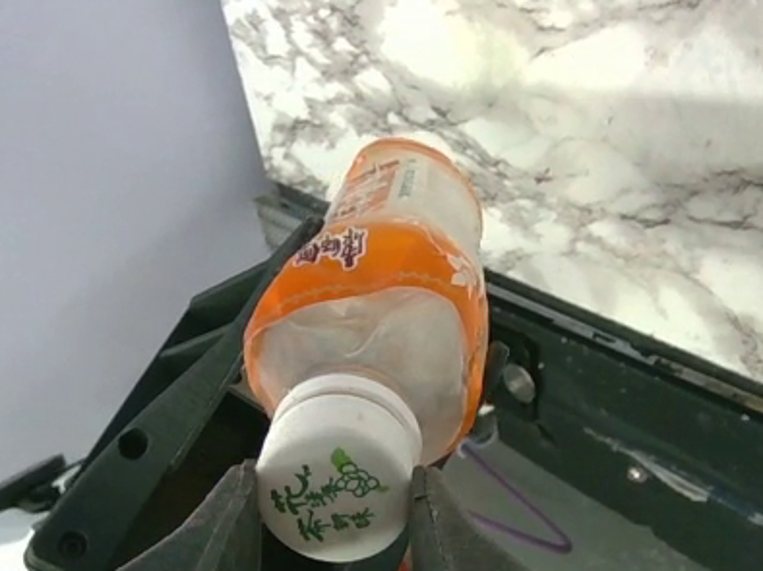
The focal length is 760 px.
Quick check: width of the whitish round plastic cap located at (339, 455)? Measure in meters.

About 0.027 m

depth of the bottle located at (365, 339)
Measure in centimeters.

About 16.7 cm

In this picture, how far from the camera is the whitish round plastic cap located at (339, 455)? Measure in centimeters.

About 13.3 cm

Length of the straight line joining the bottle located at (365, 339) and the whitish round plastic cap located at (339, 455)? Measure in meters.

About 0.041 m

